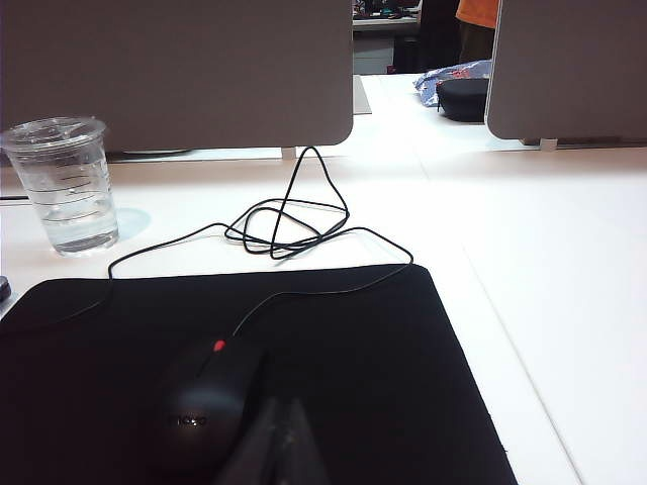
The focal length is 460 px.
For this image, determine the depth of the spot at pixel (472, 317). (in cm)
Approx. 36.9 centimetres.
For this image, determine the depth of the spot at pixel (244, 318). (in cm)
Approx. 36.6 centimetres.
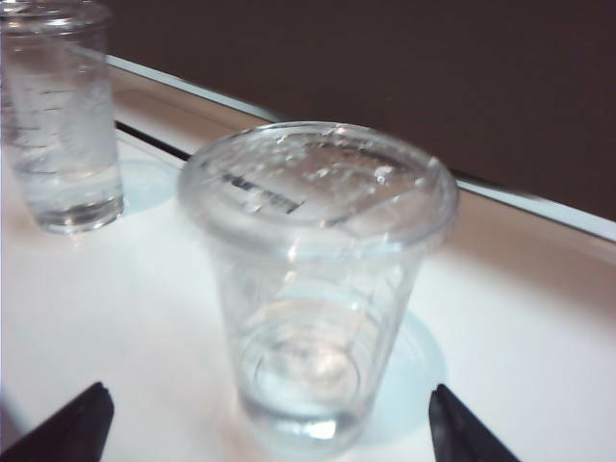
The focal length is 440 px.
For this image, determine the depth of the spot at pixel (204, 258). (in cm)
Approx. 31.5 centimetres.
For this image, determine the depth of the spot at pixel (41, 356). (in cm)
Approx. 23.6 centimetres.
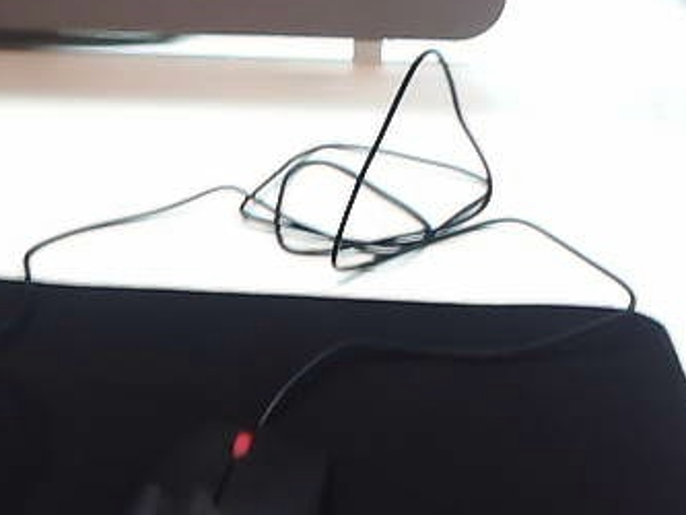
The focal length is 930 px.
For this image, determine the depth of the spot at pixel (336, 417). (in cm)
Approx. 37.0 centimetres.
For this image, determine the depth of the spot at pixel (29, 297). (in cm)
Approx. 43.6 centimetres.
